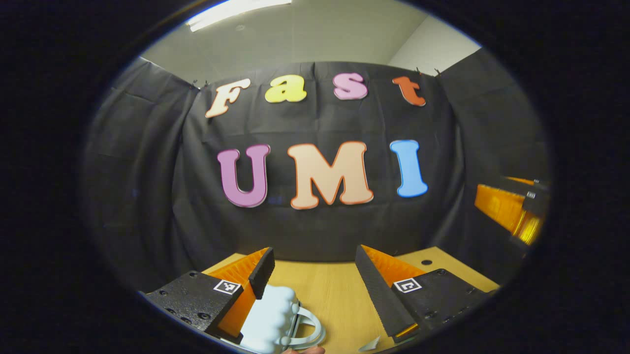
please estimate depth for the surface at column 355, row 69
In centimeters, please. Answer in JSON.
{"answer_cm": 71.7}
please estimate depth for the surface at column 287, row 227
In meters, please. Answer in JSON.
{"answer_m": 0.670}
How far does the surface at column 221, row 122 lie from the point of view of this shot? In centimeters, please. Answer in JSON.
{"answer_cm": 74.8}
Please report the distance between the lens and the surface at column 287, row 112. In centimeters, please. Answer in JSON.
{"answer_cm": 71.7}
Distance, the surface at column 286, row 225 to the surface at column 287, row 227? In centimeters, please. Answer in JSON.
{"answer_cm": 1.2}
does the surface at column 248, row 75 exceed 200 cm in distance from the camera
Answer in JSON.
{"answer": false}
